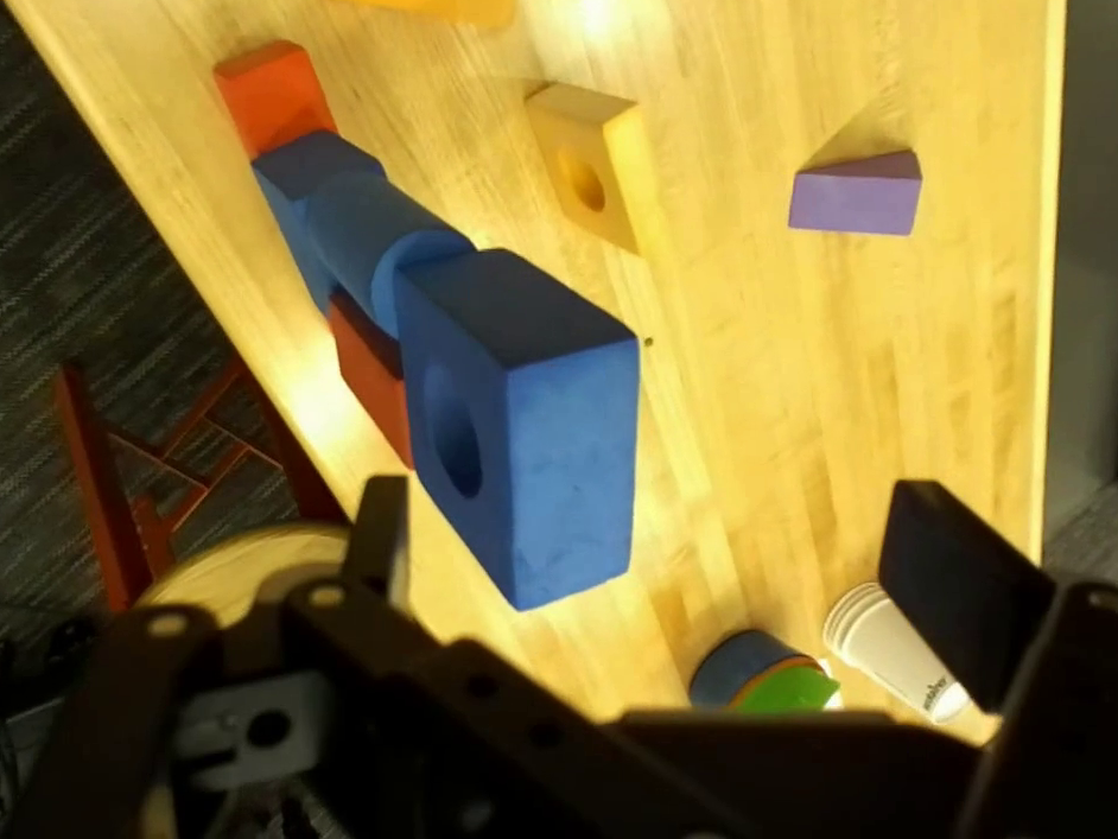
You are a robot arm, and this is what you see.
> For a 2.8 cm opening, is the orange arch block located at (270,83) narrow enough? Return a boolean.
False
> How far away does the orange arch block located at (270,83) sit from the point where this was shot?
About 36.5 cm.
